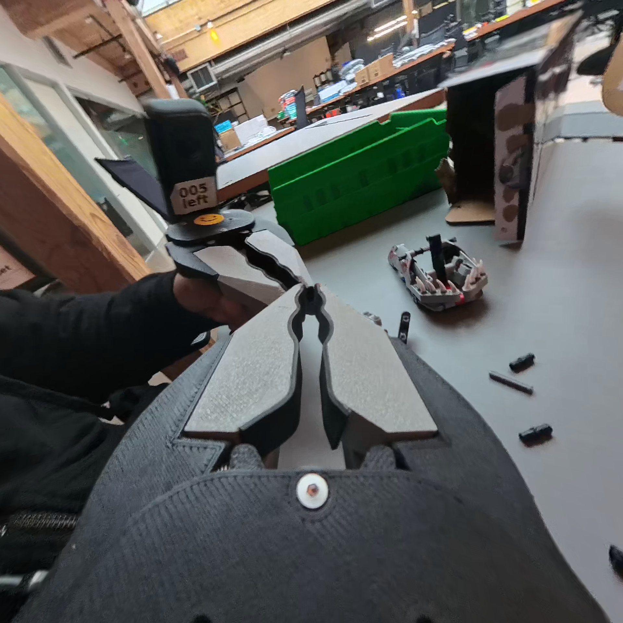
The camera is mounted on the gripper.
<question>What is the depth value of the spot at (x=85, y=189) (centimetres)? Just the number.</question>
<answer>368.2</answer>
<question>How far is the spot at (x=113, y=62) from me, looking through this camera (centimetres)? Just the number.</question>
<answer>493.0</answer>
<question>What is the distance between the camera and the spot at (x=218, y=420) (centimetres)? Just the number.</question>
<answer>6.7</answer>
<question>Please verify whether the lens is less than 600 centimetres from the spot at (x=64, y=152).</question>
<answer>yes</answer>
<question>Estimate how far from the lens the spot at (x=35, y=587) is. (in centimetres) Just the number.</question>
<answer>14.3</answer>
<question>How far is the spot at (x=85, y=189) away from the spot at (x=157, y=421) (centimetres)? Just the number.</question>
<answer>509.6</answer>
